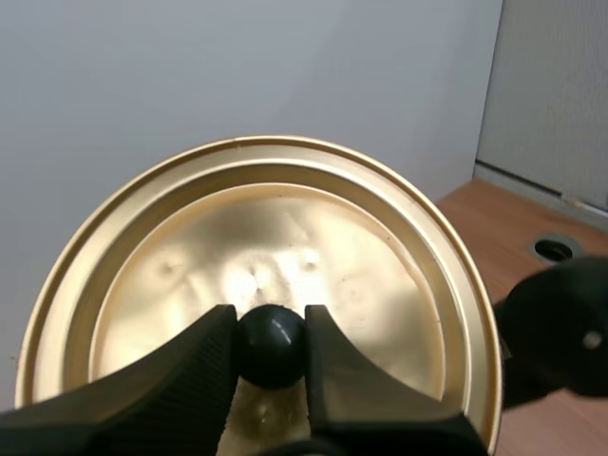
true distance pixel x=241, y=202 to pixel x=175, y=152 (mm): 250
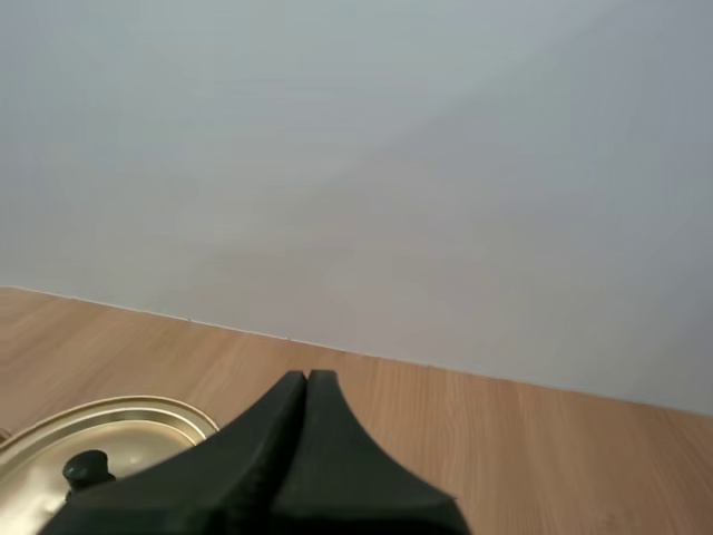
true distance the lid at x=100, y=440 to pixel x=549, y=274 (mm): 426
